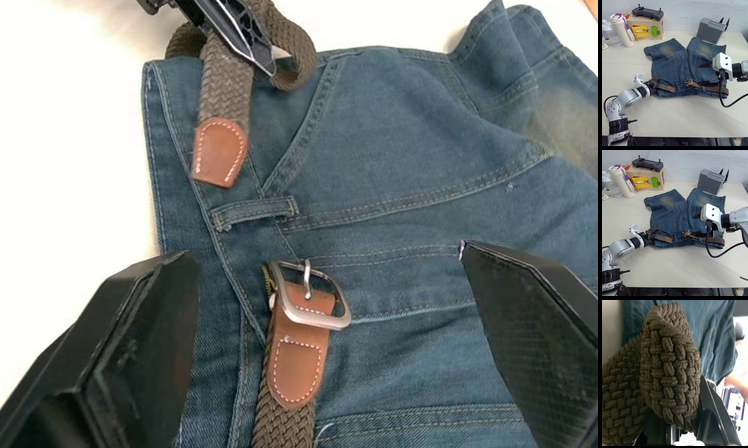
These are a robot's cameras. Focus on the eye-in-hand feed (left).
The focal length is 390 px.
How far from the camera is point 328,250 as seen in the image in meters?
0.225

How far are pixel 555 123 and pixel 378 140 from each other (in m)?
0.206

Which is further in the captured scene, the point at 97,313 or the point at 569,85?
the point at 569,85

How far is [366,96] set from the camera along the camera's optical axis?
0.986 ft

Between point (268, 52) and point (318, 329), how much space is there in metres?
0.155

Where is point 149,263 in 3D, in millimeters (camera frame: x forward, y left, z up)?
(81, 31, -8)

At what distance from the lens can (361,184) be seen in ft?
0.864

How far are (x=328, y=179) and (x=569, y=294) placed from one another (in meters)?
0.197

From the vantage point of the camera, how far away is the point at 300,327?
0.178 m

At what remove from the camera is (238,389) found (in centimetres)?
17.4

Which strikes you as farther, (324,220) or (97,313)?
(324,220)

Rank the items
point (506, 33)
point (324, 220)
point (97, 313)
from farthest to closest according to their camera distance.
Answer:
1. point (506, 33)
2. point (324, 220)
3. point (97, 313)

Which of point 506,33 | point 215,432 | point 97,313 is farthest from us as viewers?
point 506,33

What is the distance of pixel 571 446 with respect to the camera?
0.208 ft

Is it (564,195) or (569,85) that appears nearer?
(564,195)

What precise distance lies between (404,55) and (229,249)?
0.247 metres

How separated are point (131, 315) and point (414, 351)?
0.579ft

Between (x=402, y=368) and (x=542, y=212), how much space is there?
6.75 inches

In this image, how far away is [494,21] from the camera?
0.334 m

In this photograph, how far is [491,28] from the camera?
1.098 feet

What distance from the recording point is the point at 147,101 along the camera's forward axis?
221mm

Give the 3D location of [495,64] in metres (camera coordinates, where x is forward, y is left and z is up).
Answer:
(0.337, -0.172, 0.140)

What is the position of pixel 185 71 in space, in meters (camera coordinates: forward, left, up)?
(0.230, 0.067, 0.090)
